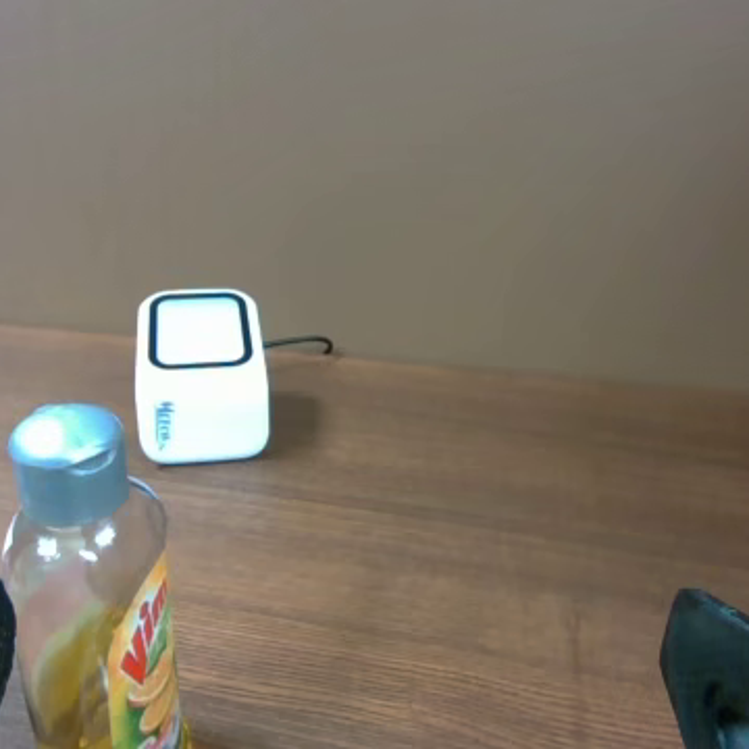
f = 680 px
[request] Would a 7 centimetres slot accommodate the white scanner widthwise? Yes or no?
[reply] no
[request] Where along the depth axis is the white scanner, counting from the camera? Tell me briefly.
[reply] I'd estimate 45.3 centimetres.
